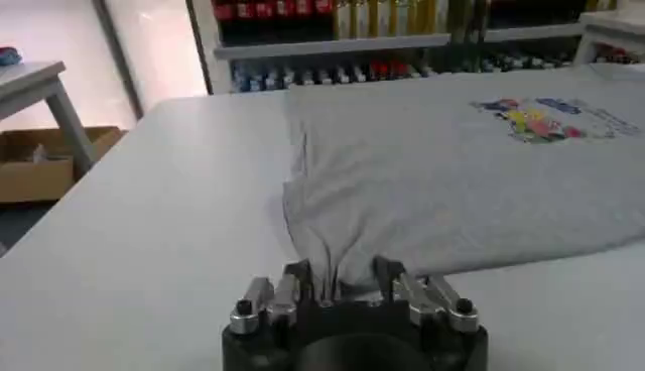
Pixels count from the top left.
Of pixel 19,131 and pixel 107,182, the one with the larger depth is pixel 19,131.
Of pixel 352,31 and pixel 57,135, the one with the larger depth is pixel 57,135.
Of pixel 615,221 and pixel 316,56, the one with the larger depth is pixel 316,56.
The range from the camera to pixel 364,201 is 1.0 feet.
